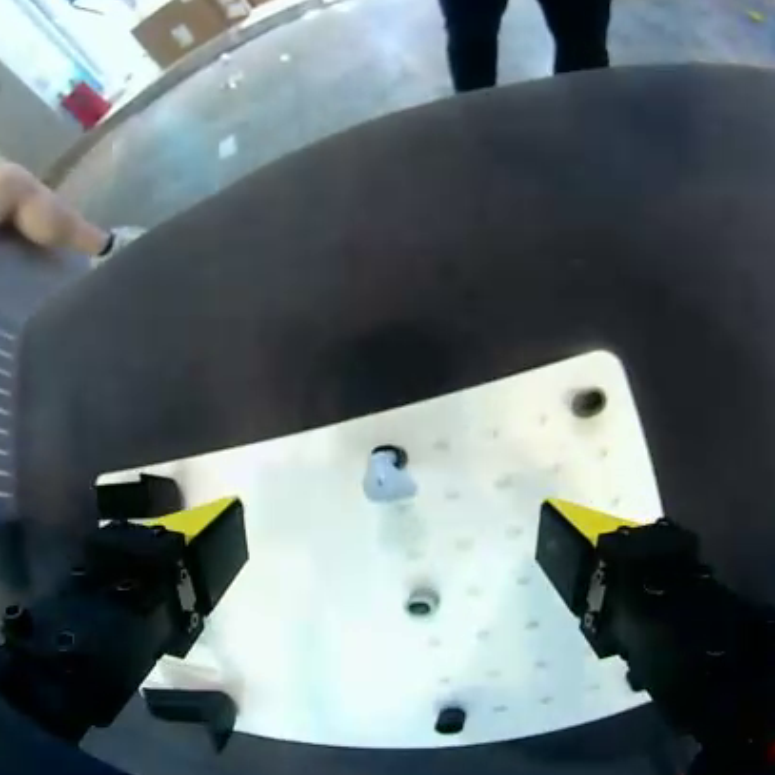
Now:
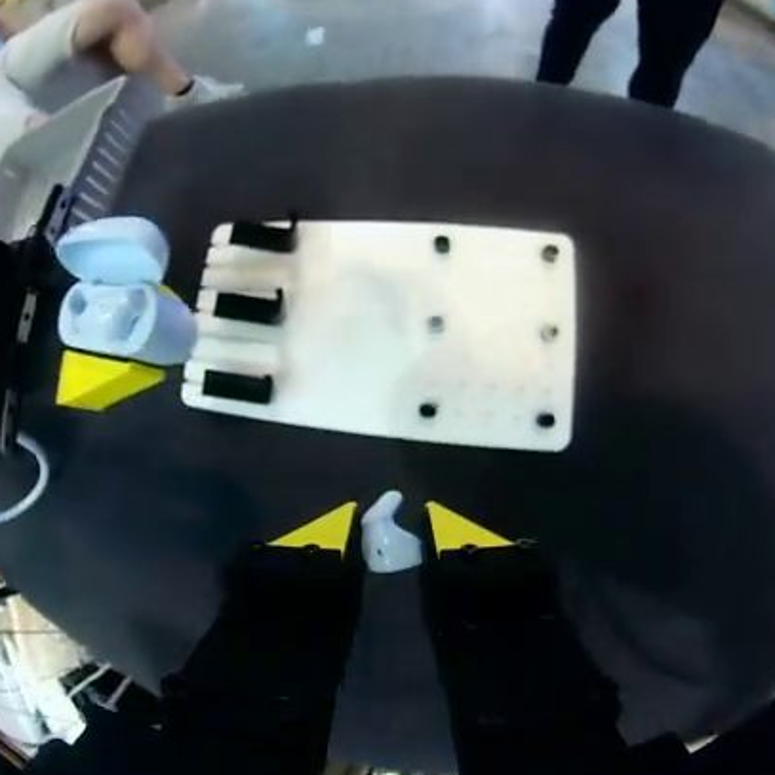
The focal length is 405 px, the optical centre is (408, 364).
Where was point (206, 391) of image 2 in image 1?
[155, 714]
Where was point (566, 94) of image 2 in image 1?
[494, 93]
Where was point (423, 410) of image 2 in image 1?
[444, 724]
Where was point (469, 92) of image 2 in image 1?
[358, 146]
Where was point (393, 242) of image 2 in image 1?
[307, 469]
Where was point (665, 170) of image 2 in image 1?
[693, 152]
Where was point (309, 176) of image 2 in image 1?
[172, 373]
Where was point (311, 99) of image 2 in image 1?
[159, 247]
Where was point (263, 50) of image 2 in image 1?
[183, 178]
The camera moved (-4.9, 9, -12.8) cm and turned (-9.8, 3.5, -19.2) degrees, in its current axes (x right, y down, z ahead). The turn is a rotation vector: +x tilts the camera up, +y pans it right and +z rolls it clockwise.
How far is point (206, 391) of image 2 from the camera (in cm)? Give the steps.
In image 1: (155, 714)
Lens distortion: too large to triangulate
Depth ≈ 26.8 cm
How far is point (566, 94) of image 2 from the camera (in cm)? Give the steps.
In image 1: (494, 93)
Lens distortion: too large to triangulate
Depth ≈ 30.6 cm
